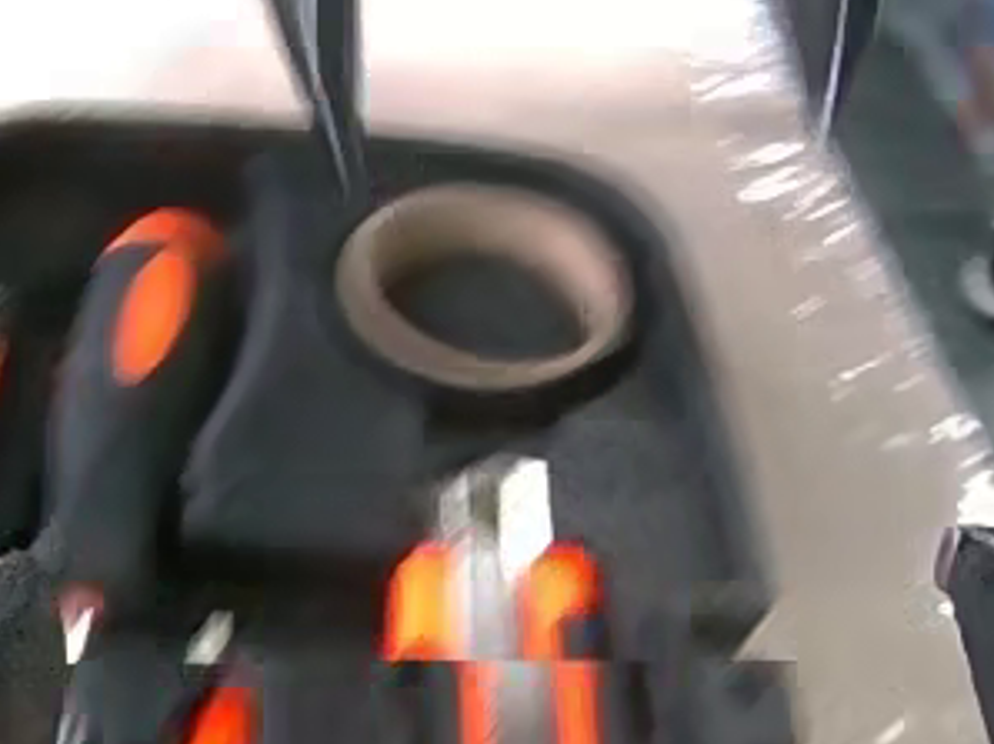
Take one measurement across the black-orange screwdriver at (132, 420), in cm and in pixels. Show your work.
True span ≈ 2.1 cm
Edges: (59, 397), (192, 439)
Span in pixels = √((192 - 59)² + (439 - 397)²) = 139 px
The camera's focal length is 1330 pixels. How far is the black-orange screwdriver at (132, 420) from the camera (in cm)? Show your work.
Depth = focal length × true span / span in pixels = 1330 × 2.1 / 139 = 20.1 cm
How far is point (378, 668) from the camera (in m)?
0.18
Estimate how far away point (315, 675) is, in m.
0.18
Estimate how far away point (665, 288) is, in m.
0.22
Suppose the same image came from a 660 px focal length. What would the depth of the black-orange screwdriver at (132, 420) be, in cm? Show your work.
Depth = focal length × true span / span in pixels = 660 × 2.1 / 139 = 10.0 cm
